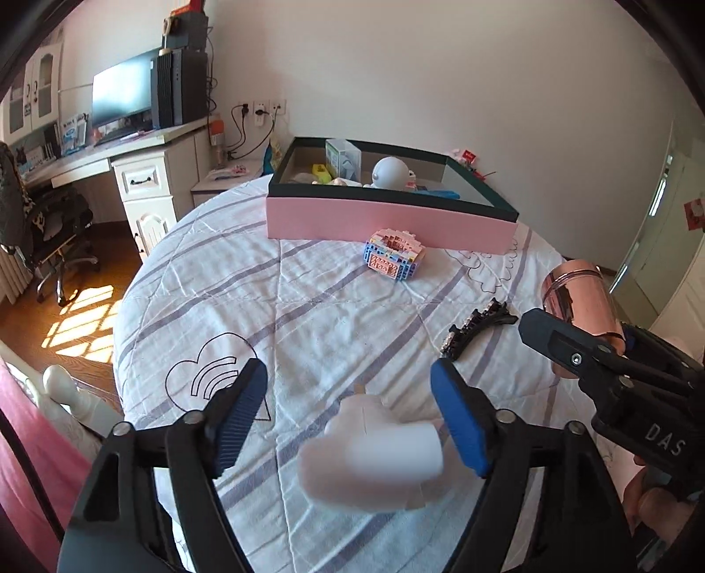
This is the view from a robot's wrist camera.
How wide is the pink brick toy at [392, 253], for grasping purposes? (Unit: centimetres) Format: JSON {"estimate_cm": 4.9}
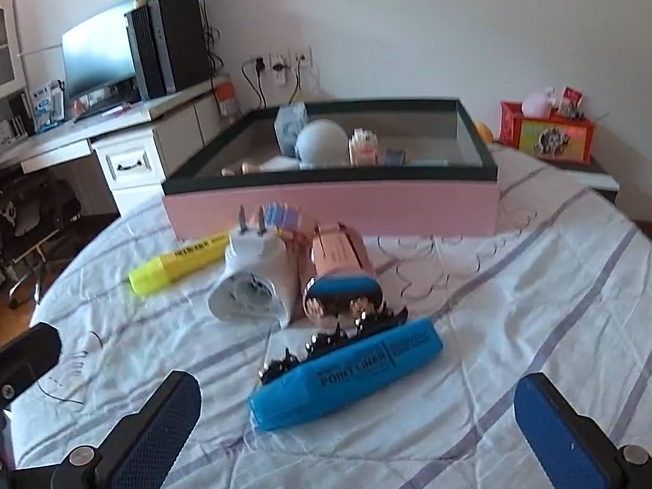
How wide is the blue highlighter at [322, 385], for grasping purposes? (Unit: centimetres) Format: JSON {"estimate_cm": 2.7}
